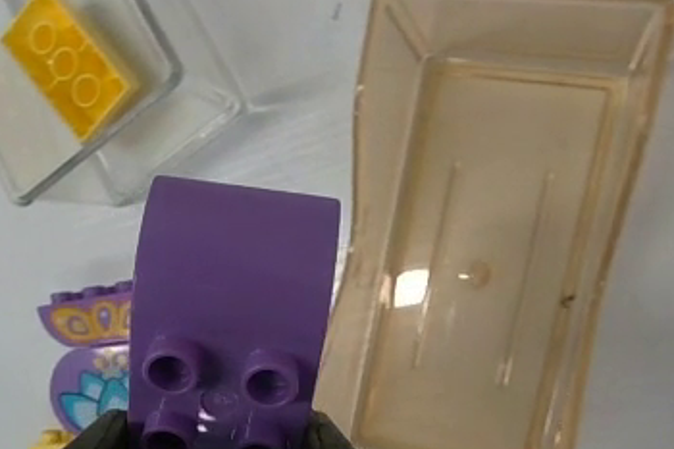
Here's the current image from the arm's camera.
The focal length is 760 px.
(1) Let me know whether the yellow lego @ column 83, row 83 exceeds 5 centimetres in width.
Solution: No.
(2) What's the depth to the purple lego @ column 233, row 272? Report lengths in cm. Digits only.
Solution: 12.4
